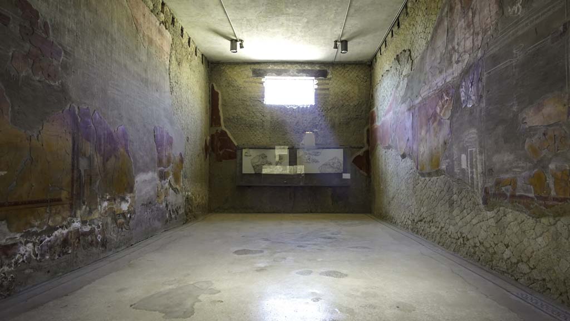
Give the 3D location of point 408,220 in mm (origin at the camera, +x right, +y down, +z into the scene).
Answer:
(1834, 890, 4926)

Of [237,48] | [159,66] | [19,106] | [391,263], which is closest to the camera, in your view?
[19,106]

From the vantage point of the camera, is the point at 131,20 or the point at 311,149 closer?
the point at 131,20

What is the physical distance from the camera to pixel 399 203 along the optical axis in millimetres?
5379

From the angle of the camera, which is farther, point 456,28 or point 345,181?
point 345,181

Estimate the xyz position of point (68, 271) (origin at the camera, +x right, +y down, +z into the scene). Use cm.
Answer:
(-184, 94, 281)

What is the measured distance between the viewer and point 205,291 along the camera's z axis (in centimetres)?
231

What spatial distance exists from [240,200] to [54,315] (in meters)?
5.62

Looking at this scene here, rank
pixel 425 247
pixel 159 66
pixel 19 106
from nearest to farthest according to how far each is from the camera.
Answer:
pixel 19 106, pixel 425 247, pixel 159 66

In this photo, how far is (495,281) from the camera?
2539 millimetres

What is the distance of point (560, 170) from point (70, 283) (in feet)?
11.5

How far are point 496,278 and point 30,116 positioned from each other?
3.77 meters

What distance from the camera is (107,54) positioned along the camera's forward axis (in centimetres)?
343

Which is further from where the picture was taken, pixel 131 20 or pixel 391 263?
pixel 131 20

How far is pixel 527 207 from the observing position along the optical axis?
7.86ft

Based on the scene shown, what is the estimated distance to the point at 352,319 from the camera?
1.88 m

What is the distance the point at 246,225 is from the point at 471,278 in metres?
3.62

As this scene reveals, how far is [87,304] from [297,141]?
5.91m

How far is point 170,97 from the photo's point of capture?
5203 millimetres

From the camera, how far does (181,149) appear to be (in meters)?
5.76

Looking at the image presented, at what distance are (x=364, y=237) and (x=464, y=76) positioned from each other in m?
2.32

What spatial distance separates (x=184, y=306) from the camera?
2051mm

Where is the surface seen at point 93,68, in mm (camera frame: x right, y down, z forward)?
(-1844, -880, 3184)
